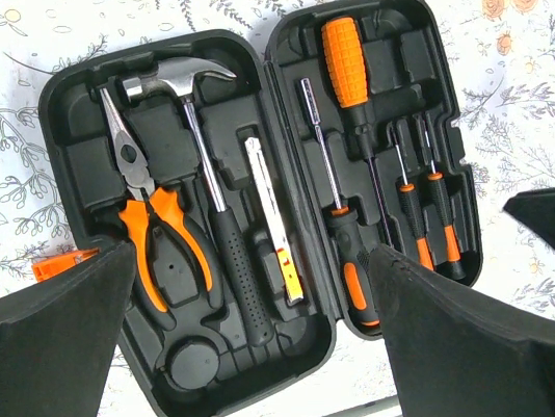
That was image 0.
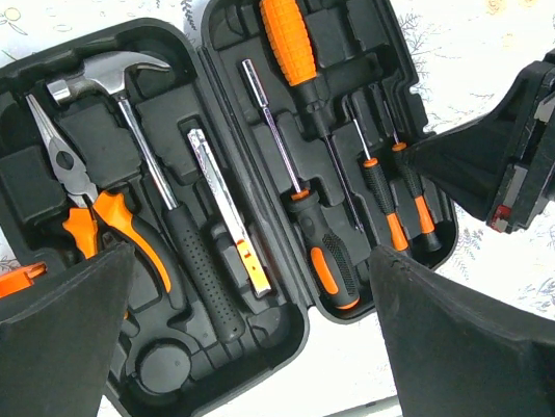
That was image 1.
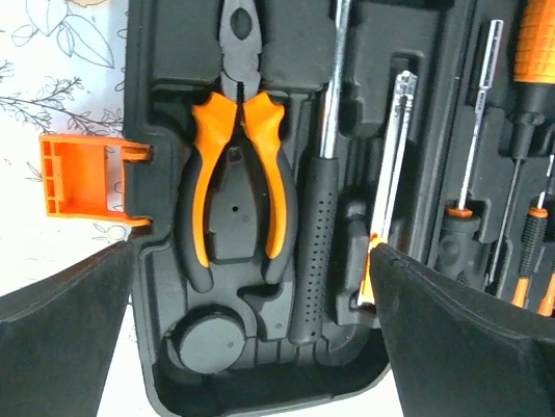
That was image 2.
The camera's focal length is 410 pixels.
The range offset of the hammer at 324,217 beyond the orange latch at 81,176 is 2.7 cm.
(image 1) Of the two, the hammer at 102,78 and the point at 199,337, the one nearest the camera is the hammer at 102,78.
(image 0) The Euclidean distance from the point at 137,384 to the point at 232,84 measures 21.0 cm.
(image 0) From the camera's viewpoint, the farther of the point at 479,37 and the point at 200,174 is the point at 479,37.
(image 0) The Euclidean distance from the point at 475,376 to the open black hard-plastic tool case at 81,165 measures 23.2 cm.
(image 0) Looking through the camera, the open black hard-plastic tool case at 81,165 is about 24.0 cm away.
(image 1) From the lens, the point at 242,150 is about 27.3 cm away.
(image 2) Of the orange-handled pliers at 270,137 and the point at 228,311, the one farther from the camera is the point at 228,311.
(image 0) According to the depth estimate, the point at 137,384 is 26.4 cm from the camera.
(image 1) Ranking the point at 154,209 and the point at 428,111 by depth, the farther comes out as the point at 428,111.
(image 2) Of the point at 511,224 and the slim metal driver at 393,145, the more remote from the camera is the point at 511,224.
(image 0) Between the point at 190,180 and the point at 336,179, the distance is 10.9 cm.
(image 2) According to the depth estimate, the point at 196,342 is 20.4 cm from the camera.
